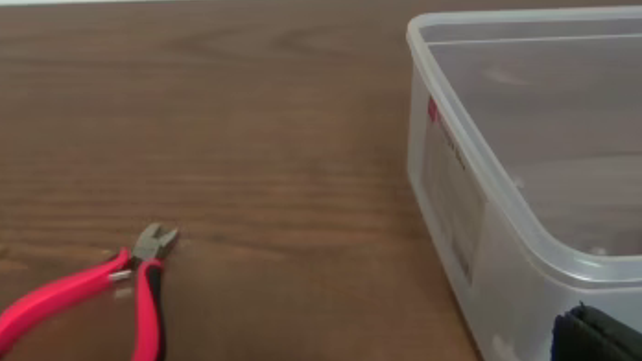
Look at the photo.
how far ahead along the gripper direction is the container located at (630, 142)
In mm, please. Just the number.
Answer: 271
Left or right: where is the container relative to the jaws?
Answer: right
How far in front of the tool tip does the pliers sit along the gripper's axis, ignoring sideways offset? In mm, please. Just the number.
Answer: 158
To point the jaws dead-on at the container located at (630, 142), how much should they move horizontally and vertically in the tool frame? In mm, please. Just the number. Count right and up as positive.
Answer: 235, -110
